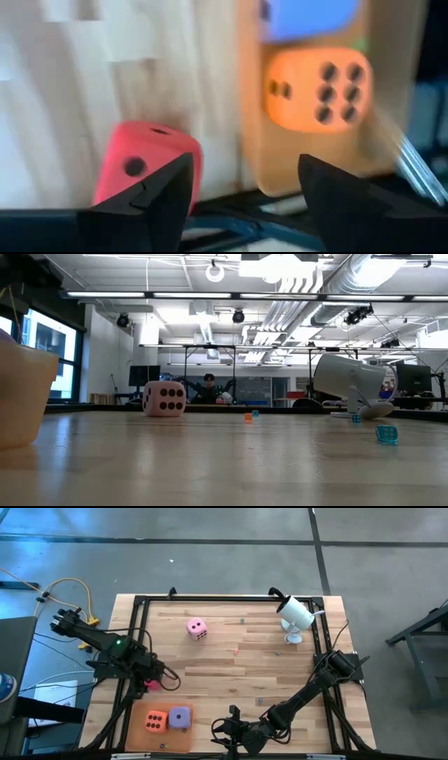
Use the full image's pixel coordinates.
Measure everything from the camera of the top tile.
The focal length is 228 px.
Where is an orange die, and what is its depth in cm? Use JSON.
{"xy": [319, 88], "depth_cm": 20.3}
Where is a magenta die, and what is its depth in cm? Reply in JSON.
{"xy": [142, 164], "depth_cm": 18.1}
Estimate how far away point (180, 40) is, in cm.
24.0
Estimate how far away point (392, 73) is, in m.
0.271
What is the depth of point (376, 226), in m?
0.058
